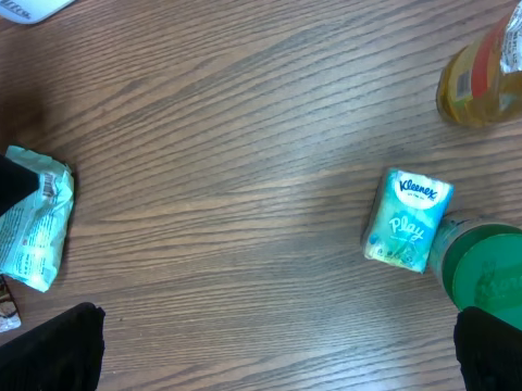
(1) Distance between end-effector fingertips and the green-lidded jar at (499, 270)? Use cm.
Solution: 17.7 cm
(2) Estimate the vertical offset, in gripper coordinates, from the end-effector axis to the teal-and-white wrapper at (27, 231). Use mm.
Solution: down: 102 mm
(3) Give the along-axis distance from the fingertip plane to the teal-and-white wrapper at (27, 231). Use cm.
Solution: 21.8 cm
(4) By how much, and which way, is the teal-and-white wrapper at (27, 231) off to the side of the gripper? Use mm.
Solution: left: 252 mm
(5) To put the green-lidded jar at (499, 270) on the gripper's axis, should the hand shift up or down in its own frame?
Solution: down
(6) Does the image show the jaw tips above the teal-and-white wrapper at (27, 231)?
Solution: no
